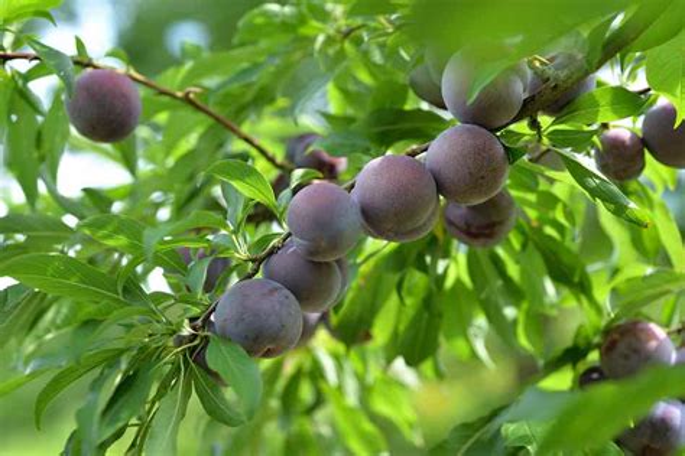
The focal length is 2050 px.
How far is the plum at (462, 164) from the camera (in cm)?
107.0
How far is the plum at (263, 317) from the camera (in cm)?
107.3
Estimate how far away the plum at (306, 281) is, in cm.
110.4
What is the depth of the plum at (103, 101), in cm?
125.3
